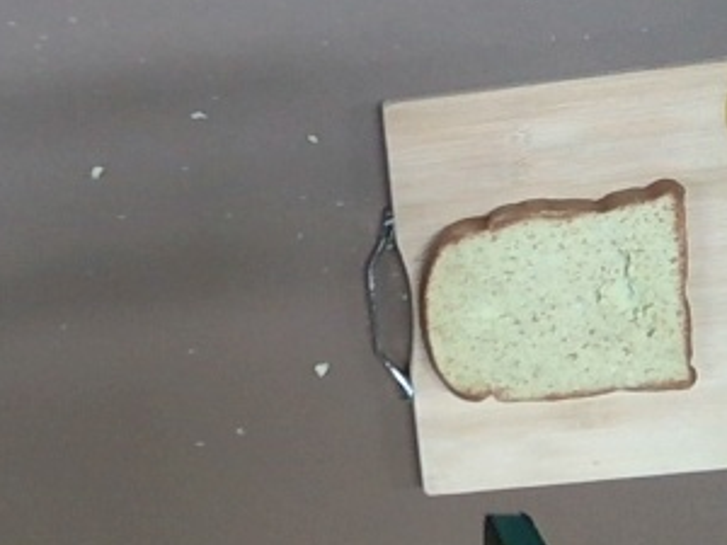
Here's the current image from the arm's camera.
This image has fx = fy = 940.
Pixel [602, 59] appears at a camera distance of 0.499 metres.
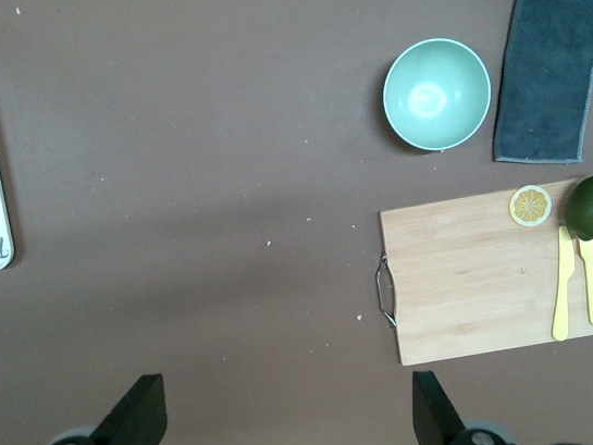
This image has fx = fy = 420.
Pixel [214, 215] appears at a camera distance of 0.597 metres.
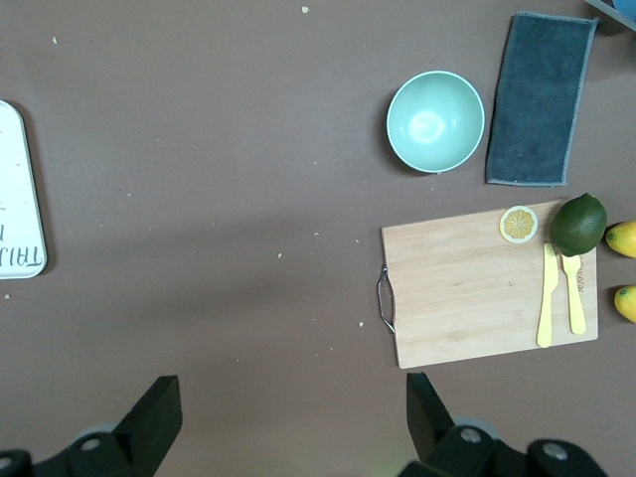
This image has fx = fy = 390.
Pixel [461, 217] appears at a camera distance of 0.580 metres.
